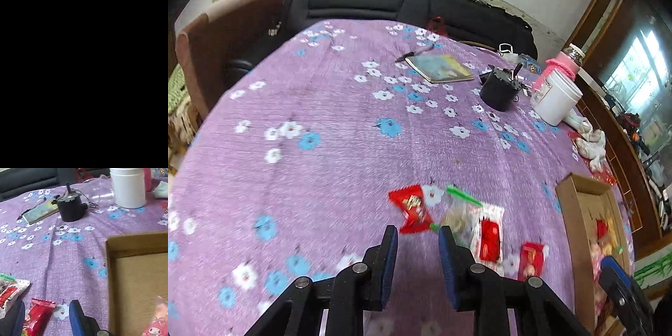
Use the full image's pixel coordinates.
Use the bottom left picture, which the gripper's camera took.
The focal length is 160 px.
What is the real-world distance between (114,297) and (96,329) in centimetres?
11.6

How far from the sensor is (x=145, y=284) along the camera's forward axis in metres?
0.20

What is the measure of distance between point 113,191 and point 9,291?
0.33m

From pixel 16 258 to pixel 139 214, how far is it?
0.29 metres

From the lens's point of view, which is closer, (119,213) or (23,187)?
(119,213)

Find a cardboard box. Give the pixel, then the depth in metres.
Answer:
(158, 242), 0.230 metres

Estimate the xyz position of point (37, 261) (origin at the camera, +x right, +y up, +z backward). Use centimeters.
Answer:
(-8.3, -1.7, -27.7)

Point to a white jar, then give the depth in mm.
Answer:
(128,184), 332 mm

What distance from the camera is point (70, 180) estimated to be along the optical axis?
128.3cm

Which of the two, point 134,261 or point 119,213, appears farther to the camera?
point 119,213

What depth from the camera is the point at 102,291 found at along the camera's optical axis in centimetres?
21.0

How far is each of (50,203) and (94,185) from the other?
0.16m

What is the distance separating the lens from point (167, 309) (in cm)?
14.9

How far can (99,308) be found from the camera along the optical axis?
19.0cm

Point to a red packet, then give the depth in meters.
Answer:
(36, 323), 0.171 meters

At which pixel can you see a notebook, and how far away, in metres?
[42,211], 0.439 metres

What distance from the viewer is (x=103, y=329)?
6.61 inches

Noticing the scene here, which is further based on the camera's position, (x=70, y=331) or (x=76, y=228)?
(x=76, y=228)

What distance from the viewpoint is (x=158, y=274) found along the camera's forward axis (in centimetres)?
21.0

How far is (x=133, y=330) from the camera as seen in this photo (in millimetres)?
158

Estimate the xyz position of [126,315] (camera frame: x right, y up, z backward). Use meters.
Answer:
(0.055, -0.074, -0.175)
